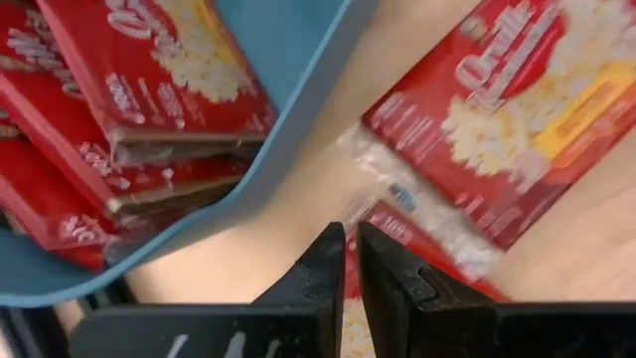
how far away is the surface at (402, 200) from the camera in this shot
18.2 cm
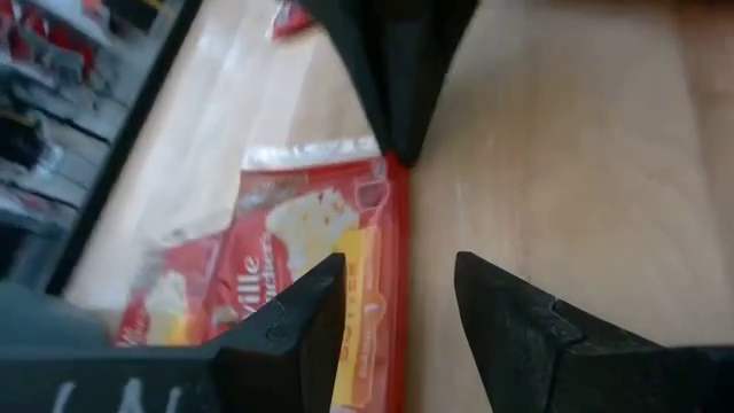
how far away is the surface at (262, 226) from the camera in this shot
18.5 cm
